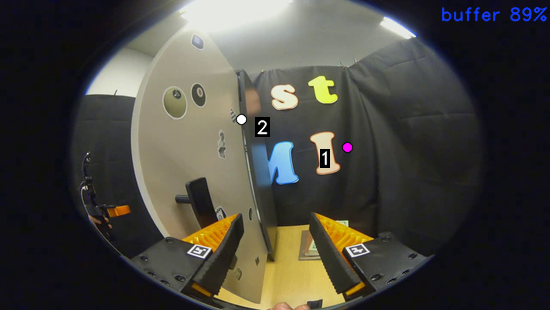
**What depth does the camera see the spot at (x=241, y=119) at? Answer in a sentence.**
I'd estimate 0.396 m.

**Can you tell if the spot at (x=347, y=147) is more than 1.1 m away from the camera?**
Nope.

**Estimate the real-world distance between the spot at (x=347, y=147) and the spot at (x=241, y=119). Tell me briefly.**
Roughly 0.746 m in a straight line.

